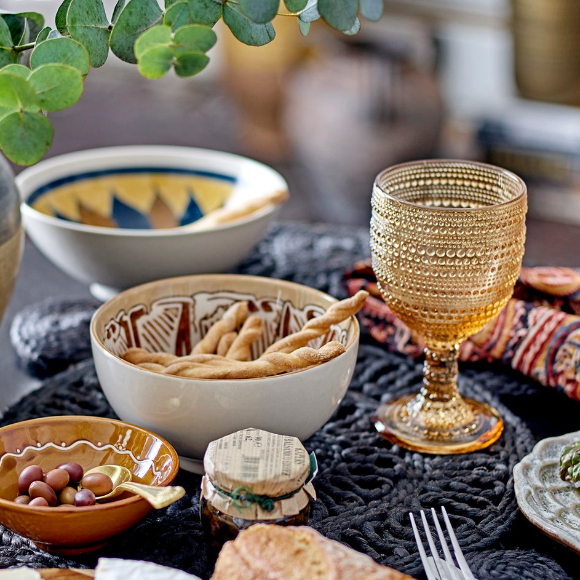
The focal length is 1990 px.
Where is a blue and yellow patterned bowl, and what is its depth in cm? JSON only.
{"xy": [147, 212], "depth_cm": 143.6}
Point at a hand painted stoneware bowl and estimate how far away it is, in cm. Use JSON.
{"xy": [214, 398], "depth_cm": 109.9}
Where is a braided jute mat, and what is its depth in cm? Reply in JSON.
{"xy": [178, 539], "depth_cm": 108.5}
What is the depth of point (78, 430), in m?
1.117
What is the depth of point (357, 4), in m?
1.097
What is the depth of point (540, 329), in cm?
126.1
